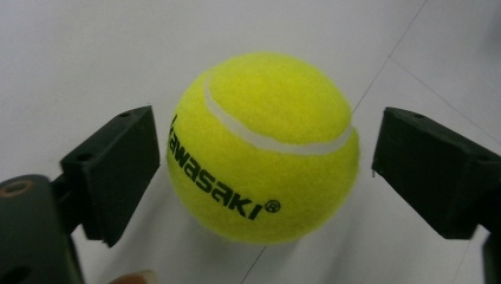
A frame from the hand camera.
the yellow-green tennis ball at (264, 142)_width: 5.6 centimetres.
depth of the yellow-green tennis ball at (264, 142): 6.3 centimetres.
